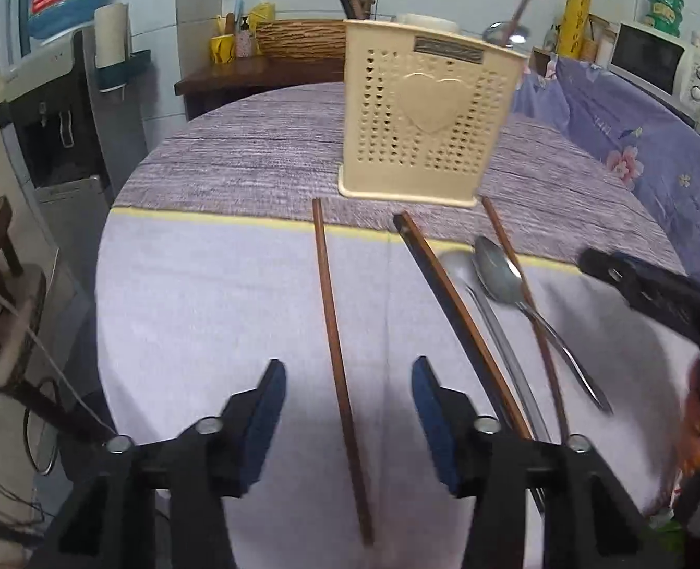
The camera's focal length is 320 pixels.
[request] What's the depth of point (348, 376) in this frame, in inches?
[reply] approximately 6.5 in
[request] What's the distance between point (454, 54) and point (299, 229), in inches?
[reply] approximately 7.0 in
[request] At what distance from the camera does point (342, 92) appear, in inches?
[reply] approximately 20.4 in
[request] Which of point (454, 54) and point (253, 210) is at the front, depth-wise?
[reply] point (454, 54)
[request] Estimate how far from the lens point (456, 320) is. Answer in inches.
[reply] approximately 7.6 in
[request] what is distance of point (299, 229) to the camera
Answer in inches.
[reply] approximately 9.6 in
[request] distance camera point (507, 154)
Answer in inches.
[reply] approximately 15.5 in
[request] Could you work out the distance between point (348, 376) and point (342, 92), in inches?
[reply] approximately 21.2 in
